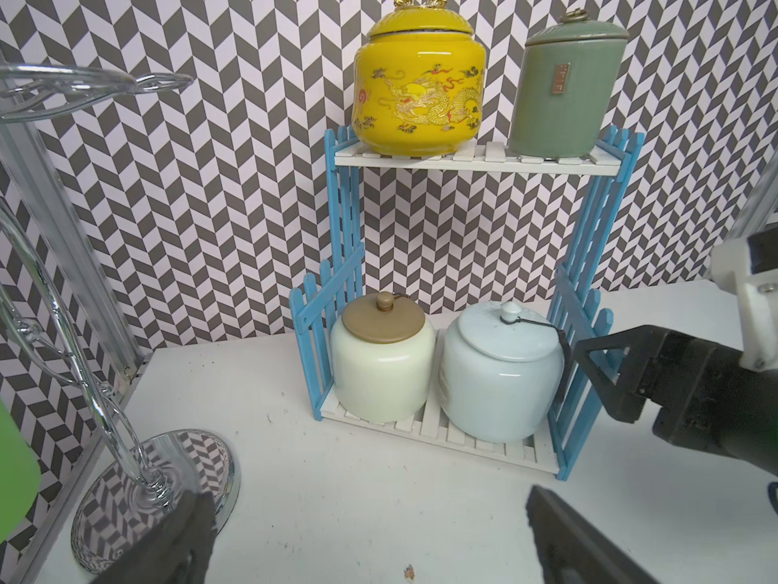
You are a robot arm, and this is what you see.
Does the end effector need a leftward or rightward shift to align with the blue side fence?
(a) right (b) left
b
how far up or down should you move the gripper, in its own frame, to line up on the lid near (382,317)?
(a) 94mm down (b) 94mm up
a
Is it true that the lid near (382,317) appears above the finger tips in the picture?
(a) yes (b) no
a
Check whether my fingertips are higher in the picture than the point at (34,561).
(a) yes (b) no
a
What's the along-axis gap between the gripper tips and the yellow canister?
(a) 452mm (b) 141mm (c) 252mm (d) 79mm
c
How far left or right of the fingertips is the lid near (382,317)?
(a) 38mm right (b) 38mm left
a
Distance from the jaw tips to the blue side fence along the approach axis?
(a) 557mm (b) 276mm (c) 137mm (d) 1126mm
b
